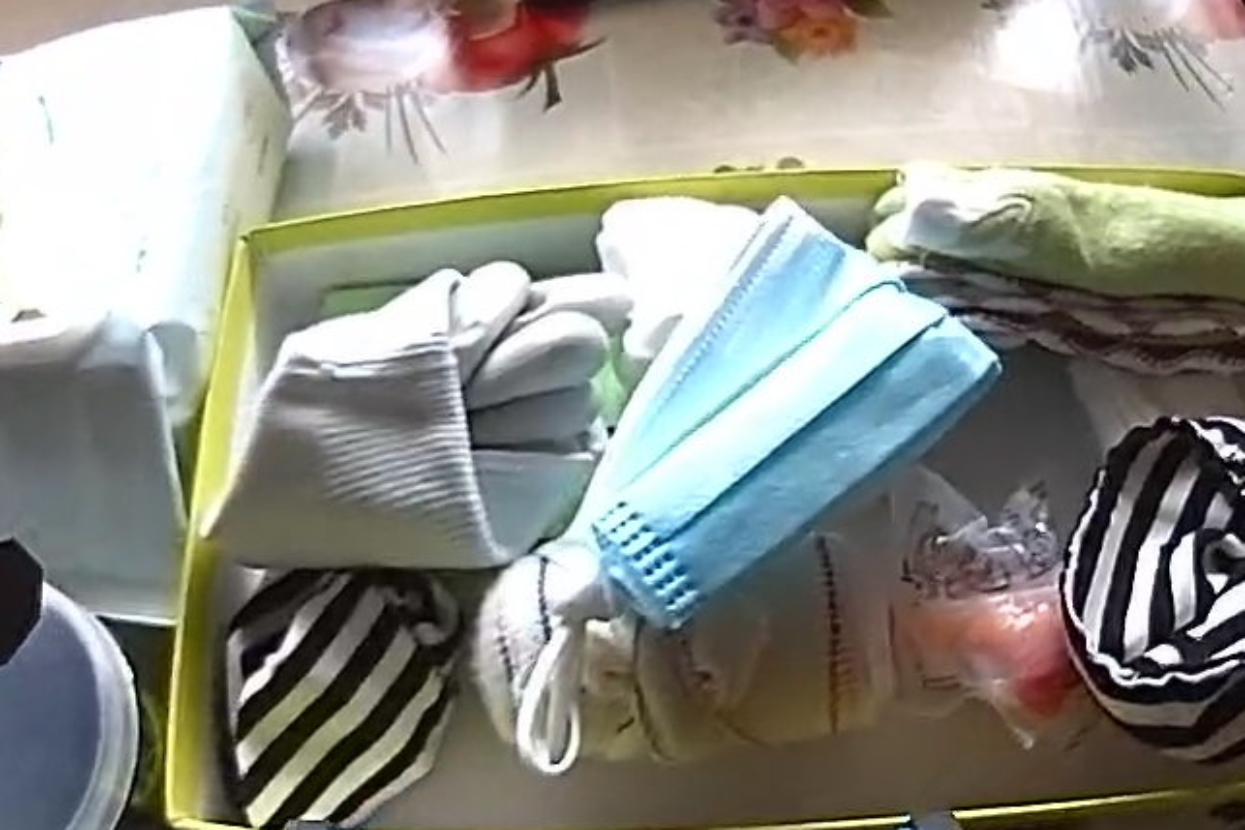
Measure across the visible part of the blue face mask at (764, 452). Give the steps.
Actual size ~ 11.3 cm
Endpoints: (537, 765), (892, 277)
Apparent size = sqrt((892 - 537)**2 + (765 - 277)**2) = 603 px
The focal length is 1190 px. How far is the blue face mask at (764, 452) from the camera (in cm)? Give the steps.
Depth = focal length * actual size / apparent size = 1190 * 11.3 / 603 = 22.3 cm
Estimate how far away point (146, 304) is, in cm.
25.3
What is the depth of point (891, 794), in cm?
24.2
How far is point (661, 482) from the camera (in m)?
0.206
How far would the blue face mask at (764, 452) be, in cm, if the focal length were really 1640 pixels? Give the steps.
Depth = focal length * actual size / apparent size = 1640 * 11.3 / 603 = 30.7 cm
